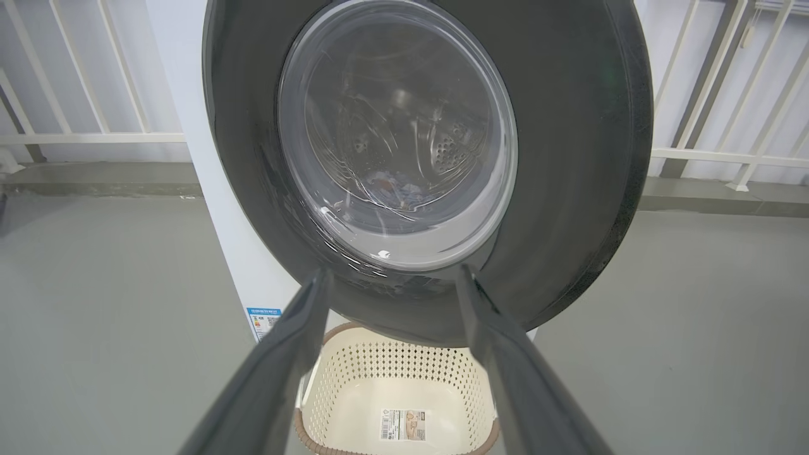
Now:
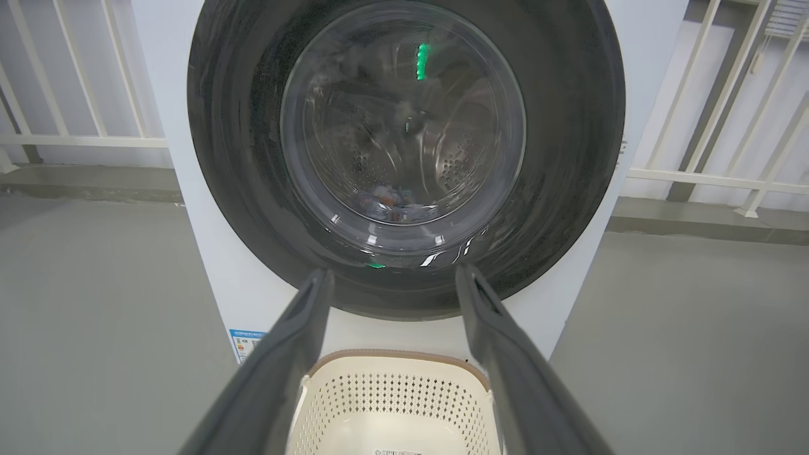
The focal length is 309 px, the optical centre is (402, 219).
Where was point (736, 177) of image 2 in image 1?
[727, 152]
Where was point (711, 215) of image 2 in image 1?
[702, 190]
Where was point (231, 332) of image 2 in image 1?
[249, 310]
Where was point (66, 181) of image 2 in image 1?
[73, 178]
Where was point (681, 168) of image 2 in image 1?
[673, 144]
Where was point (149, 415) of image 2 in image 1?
[175, 389]
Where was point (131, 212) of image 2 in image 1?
[138, 205]
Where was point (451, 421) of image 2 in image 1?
[451, 383]
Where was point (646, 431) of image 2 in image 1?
[632, 389]
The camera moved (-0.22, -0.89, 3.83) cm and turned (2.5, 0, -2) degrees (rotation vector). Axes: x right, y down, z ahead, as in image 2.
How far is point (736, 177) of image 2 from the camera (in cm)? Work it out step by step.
Match in image 1: (727, 152)
Lens distortion: too large to triangulate
Estimated depth: about 110.4 cm
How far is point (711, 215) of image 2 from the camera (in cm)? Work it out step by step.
Match in image 1: (702, 190)
Lens distortion: too large to triangulate
Estimated depth: about 116.0 cm
